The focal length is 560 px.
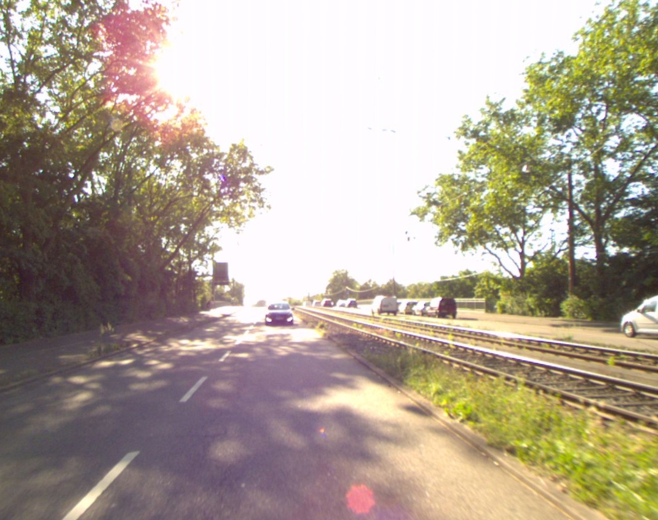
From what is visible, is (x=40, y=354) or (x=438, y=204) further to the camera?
(x=438, y=204)

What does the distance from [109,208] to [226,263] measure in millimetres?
40986

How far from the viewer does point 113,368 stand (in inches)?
562

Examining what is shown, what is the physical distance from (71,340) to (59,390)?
11.6 metres

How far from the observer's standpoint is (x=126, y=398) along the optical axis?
962 cm

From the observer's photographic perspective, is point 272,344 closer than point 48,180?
Yes

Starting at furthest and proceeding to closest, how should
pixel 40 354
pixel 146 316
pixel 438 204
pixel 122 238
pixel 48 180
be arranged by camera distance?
pixel 438 204
pixel 146 316
pixel 122 238
pixel 48 180
pixel 40 354

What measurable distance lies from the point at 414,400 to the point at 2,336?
52.1 feet

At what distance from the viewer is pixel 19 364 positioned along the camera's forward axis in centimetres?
1404

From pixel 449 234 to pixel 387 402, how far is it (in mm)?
37016

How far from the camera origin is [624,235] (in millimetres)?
32452

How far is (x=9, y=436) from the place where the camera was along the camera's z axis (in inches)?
275

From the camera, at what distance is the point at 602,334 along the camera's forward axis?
29239 millimetres

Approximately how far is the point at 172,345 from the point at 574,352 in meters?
13.9

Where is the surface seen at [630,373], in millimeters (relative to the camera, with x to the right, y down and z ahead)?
(5802, 2282, 11531)

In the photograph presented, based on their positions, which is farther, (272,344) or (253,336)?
(253,336)

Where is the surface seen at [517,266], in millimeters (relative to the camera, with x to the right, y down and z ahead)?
(15636, 774, 49877)

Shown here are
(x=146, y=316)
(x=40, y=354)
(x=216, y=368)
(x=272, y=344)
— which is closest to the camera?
(x=216, y=368)

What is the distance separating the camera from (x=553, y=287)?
45.0 meters

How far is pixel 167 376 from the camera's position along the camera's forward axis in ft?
40.6

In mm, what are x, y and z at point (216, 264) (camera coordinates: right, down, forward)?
(-13167, 696, 62204)

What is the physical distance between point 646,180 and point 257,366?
105 feet

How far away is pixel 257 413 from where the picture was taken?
8.10 metres
